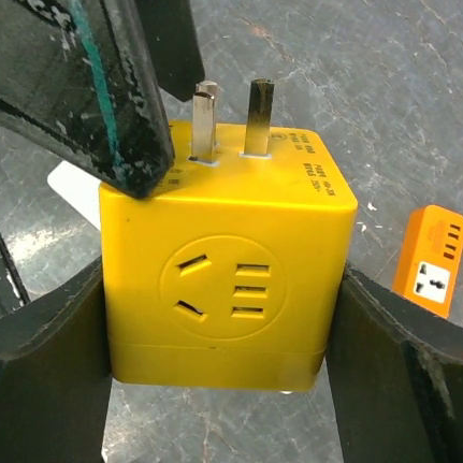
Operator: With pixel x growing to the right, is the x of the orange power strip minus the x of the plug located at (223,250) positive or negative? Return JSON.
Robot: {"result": "positive"}
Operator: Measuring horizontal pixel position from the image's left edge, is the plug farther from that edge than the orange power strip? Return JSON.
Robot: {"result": "no"}
